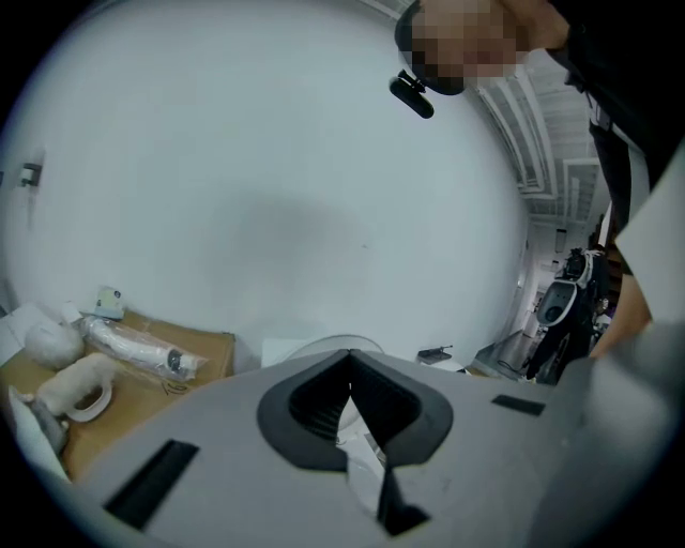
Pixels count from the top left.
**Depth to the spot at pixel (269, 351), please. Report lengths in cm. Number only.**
36.3

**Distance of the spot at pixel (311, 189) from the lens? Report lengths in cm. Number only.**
47.3

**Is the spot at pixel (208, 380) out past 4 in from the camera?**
Yes

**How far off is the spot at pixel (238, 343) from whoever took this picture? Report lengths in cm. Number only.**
46.9

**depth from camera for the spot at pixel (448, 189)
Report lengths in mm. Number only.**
730

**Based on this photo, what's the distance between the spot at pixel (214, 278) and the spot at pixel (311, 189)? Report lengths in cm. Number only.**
40.5

